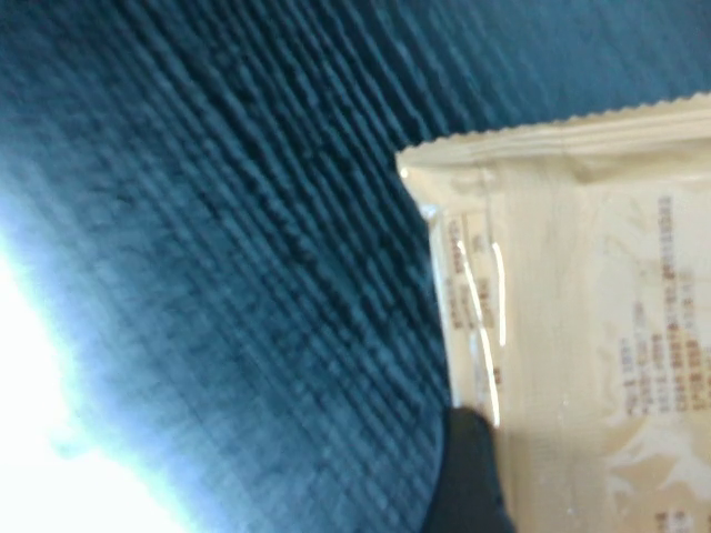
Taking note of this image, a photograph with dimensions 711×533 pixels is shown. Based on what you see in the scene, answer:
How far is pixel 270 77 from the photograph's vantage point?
14.2 centimetres

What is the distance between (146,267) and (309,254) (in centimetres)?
3.6

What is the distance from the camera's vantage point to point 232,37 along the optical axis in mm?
142

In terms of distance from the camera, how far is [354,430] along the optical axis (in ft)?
0.49

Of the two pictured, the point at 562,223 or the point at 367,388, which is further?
the point at 367,388

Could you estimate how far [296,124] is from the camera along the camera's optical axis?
0.469 feet

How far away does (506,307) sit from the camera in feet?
0.42

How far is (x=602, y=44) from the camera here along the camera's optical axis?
5.46 inches

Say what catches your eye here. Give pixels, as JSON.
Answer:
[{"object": "packet", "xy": [578, 334]}]

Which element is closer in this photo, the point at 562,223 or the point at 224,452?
the point at 562,223

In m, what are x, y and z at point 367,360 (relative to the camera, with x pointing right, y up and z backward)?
(0.003, -0.017, -0.148)

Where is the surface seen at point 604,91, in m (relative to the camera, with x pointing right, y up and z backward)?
(0.052, 0.039, -0.140)

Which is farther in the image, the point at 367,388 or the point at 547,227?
the point at 367,388

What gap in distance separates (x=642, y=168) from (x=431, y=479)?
79 mm

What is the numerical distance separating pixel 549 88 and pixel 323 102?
4.7cm

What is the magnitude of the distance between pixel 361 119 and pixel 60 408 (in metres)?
0.09

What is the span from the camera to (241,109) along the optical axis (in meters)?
0.14

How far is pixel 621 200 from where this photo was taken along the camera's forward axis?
127 mm
